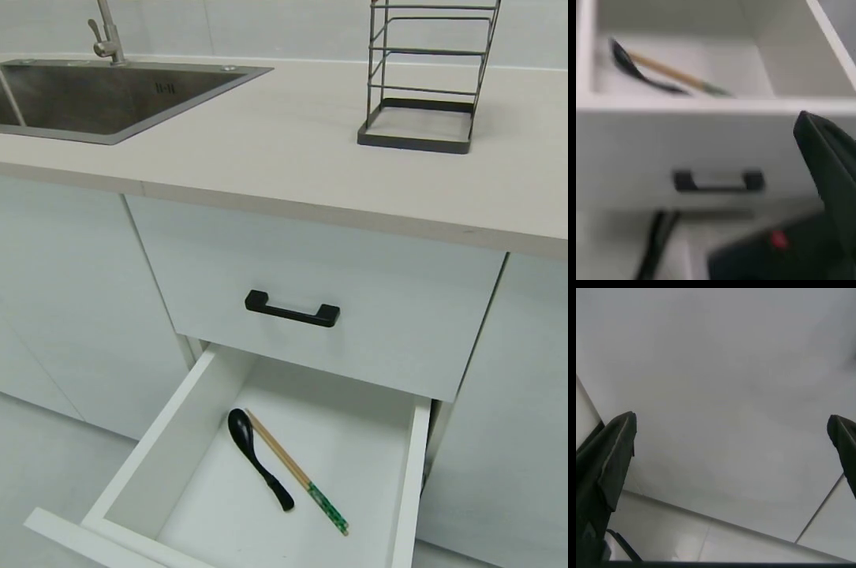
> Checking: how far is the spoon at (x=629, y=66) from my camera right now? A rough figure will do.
51 centimeters
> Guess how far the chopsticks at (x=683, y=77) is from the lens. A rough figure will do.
54 centimeters
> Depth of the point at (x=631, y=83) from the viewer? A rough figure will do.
51 centimeters
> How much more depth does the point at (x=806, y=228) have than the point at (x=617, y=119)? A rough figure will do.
34 centimeters
